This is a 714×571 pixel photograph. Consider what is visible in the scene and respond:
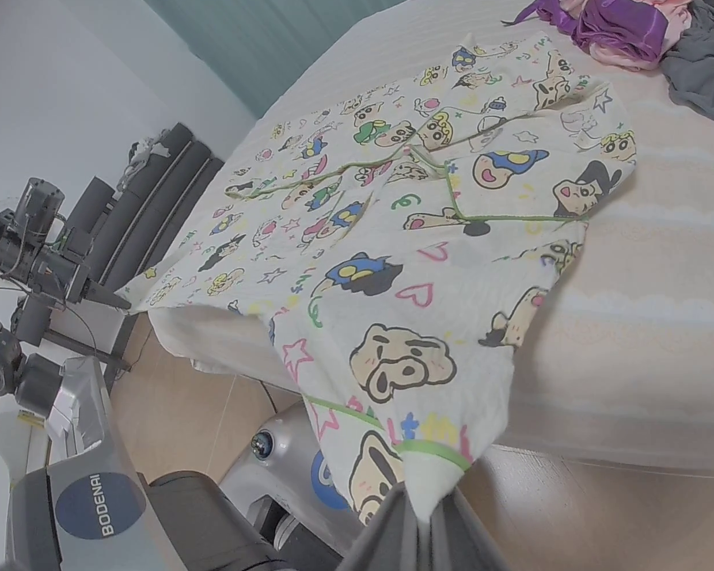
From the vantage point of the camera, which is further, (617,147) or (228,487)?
(228,487)

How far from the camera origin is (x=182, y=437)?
103.1 cm

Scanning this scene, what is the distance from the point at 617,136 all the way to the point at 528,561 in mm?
628

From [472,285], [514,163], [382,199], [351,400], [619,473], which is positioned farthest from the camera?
[619,473]

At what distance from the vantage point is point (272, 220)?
341 millimetres

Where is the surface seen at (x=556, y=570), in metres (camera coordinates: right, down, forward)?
(0.319, 0.479, 0.285)

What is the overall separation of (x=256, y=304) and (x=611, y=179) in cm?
25.8

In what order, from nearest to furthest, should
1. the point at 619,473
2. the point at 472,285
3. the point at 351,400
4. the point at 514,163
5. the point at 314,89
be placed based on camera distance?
the point at 351,400, the point at 472,285, the point at 514,163, the point at 619,473, the point at 314,89

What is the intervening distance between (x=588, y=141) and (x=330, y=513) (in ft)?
1.650

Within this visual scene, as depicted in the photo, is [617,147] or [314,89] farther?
[314,89]

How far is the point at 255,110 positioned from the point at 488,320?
2.723 metres

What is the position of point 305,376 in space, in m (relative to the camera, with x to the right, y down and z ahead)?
(-0.027, 0.046, 0.150)

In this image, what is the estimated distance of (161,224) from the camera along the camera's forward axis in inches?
71.08

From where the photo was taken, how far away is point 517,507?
388mm

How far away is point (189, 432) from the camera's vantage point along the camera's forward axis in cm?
101.7

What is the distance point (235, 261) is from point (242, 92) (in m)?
2.476

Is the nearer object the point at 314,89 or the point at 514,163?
the point at 514,163

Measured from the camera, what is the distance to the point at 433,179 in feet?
0.726

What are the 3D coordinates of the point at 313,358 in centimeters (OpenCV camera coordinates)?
(-2.3, 3.7, 15.1)

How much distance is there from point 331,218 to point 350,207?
19mm

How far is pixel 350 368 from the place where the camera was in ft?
0.408

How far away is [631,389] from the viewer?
0.115 m

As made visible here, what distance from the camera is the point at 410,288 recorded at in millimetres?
157
